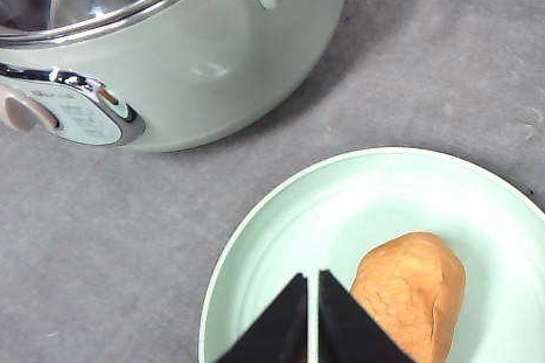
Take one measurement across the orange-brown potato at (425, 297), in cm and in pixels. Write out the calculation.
True span ≈ 5.2 cm
Opposite edges: (378, 246), (454, 329)
Apparent span = √((454 - 378)² + (329 - 246)²) = 113 px
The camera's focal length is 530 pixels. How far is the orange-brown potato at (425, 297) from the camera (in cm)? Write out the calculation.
Depth = focal length · true span / apparent span = 530 · 5.2 / 113 = 24.4 cm
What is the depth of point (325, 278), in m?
0.122
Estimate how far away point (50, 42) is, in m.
0.254
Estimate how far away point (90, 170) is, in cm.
38.3
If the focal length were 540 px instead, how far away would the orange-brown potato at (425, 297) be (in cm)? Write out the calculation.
Depth = focal length · true span / apparent span = 540 · 5.2 / 113 = 24.8 cm
